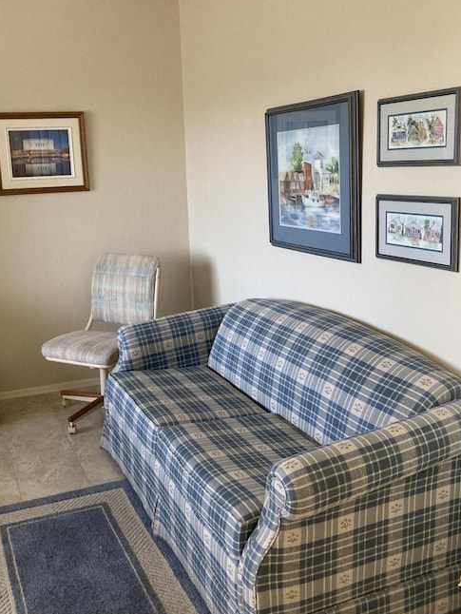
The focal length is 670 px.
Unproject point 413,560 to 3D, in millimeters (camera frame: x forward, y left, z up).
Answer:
(2175, -592, -817)

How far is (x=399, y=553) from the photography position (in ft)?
7.02

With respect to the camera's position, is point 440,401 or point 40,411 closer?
point 440,401

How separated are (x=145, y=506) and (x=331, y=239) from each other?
4.69 feet

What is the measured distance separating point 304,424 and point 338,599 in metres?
0.78

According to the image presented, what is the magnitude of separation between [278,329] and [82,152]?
196 cm

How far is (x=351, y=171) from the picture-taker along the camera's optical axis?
2.83 m

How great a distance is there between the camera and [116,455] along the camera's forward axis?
331 cm

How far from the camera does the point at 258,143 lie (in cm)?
362

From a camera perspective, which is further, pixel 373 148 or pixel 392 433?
pixel 373 148

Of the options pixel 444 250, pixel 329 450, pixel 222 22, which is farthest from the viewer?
pixel 222 22

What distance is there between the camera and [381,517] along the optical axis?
6.80 ft

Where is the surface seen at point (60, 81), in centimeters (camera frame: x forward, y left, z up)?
(413, 105, 140)

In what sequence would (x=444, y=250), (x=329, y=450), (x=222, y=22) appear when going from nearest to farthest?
(x=329, y=450)
(x=444, y=250)
(x=222, y=22)

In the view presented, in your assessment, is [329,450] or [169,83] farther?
[169,83]

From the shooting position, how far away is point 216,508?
216 centimetres

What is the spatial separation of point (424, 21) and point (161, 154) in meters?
2.40

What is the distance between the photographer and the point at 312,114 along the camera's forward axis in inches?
121

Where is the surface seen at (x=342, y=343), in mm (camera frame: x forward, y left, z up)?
(2708, -452, -147)

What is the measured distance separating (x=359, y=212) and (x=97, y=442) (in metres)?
1.89

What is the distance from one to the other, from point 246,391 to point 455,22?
5.74 ft

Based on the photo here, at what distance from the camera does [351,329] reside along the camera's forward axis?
2784 mm

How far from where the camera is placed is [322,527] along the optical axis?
6.46 feet
